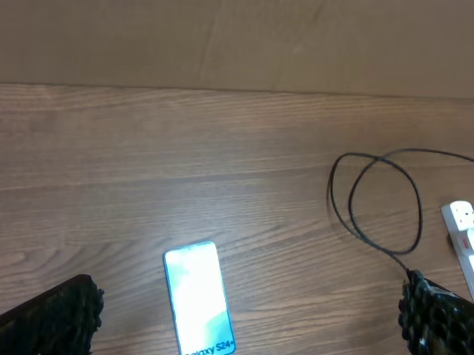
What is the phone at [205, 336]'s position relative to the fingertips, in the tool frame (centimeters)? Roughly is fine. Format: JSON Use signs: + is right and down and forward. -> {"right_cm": -7, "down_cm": 32, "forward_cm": 23}
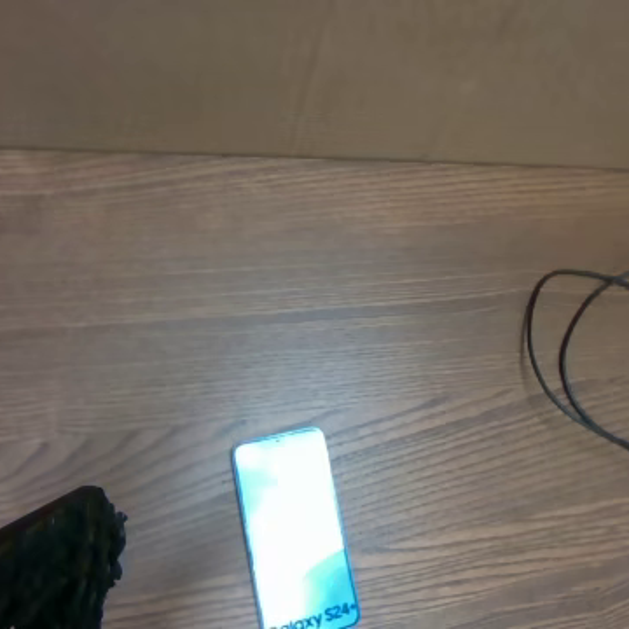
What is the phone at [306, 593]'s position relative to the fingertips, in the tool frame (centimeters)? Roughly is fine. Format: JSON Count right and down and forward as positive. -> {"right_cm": -7, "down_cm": 32, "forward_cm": 23}
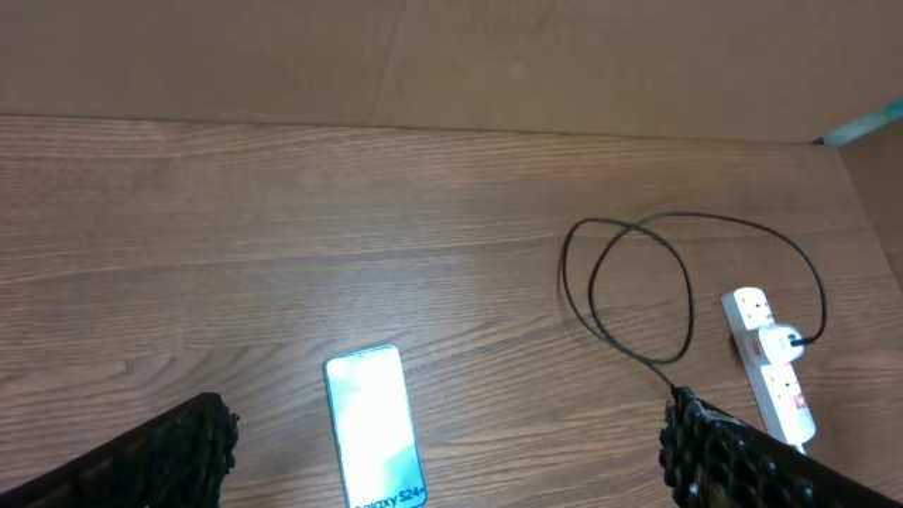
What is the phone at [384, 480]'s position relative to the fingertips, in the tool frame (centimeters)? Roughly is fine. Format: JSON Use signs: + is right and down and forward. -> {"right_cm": -7, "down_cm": 32, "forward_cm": 23}
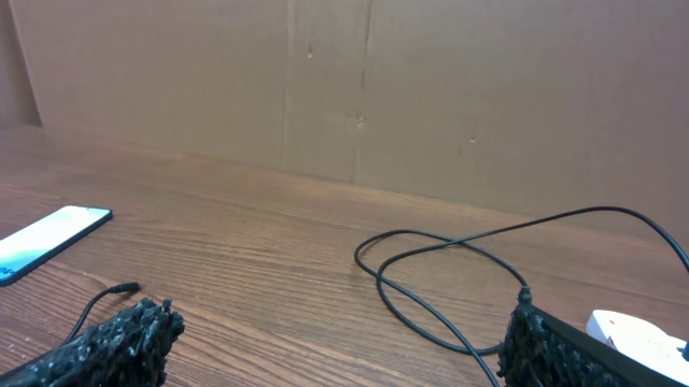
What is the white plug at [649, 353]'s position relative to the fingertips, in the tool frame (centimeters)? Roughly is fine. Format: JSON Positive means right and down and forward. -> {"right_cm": 23, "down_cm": 15, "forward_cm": 12}
